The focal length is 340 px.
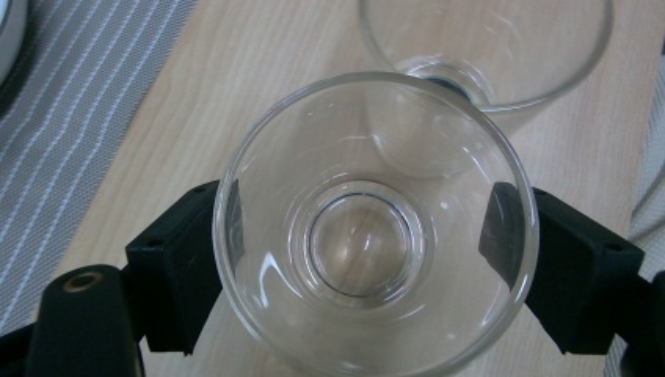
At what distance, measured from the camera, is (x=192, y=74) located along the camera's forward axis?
0.661 ft

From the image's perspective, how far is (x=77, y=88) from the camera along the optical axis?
204mm

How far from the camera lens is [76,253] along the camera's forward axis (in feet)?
0.601

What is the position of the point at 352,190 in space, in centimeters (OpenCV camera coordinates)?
(0.9, 0.1, 15.9)

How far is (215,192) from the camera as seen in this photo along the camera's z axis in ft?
0.292

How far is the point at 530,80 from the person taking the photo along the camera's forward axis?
0.181 m

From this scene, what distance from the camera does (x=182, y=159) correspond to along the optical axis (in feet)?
0.625

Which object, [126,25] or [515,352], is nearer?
[515,352]

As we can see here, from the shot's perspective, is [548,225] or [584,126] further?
[584,126]

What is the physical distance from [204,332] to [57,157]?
0.134 m

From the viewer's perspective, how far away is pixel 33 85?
0.680ft

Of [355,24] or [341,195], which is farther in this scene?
[355,24]

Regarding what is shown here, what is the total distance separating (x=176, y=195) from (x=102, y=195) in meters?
0.044

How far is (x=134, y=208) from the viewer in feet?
0.611

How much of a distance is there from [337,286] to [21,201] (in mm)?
187

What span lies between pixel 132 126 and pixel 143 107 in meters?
0.013

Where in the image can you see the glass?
(377, 228)

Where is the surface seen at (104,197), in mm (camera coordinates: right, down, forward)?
(-128, 5, 189)
